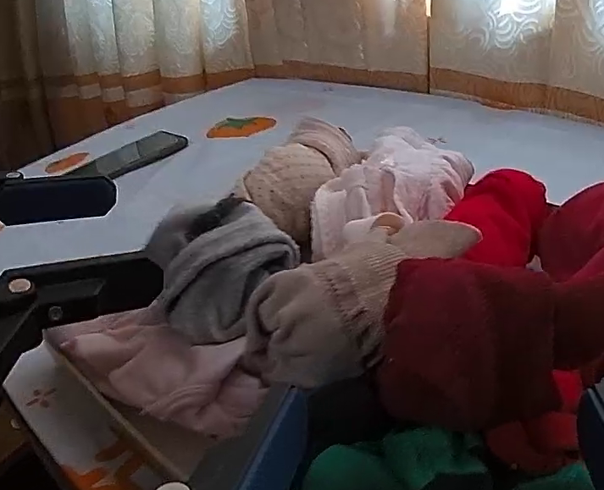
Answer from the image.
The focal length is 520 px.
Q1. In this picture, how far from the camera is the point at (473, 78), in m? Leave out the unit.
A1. 0.589

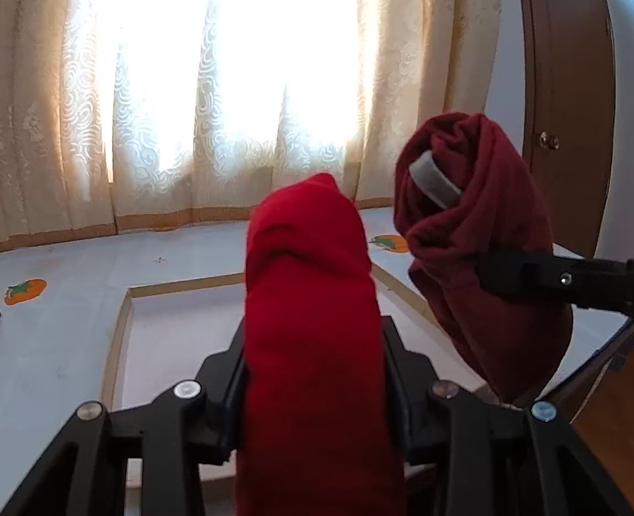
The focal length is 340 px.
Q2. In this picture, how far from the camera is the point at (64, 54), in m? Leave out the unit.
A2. 0.379

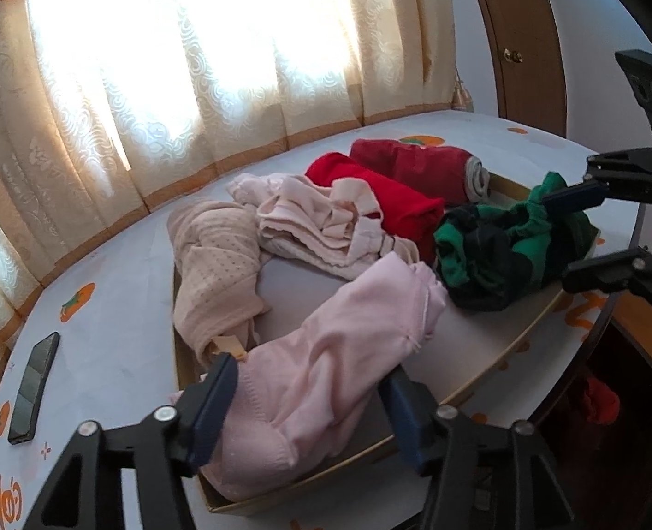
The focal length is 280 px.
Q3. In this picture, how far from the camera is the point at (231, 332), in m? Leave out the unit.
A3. 0.142

